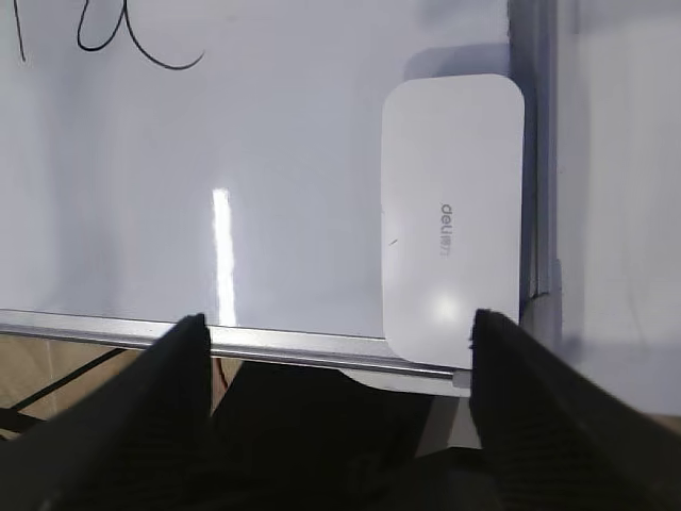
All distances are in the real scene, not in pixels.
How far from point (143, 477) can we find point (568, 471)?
0.065 metres

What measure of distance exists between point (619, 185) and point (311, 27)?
17.5 centimetres

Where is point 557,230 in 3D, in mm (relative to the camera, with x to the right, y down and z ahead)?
(105, -3, 257)

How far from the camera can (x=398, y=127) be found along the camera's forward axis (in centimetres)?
24.0

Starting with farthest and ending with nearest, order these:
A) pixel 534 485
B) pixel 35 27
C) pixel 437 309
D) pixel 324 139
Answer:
pixel 35 27 → pixel 324 139 → pixel 437 309 → pixel 534 485

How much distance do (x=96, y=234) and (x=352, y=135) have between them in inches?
7.43

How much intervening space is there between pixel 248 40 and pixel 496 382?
0.250 metres

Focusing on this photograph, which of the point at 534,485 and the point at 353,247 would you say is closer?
the point at 534,485

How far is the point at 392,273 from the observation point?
0.794 ft

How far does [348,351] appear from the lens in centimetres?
28.7

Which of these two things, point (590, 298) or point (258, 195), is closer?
point (590, 298)

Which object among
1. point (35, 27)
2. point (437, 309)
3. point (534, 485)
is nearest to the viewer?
point (534, 485)

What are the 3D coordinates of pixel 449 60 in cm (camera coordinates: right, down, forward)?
(5.3, -8.8, 26.1)

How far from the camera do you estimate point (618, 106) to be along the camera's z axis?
243mm

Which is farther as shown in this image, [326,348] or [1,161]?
[1,161]

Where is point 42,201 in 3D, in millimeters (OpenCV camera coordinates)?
(-206, -24, 361)

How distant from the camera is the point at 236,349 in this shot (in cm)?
31.1

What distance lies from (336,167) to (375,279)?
0.065 meters

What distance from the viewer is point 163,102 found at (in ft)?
1.046

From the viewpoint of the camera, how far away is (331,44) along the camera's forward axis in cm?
28.0

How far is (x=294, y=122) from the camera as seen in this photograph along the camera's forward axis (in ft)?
0.960

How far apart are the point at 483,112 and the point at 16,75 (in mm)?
314

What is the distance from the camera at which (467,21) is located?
25.7cm
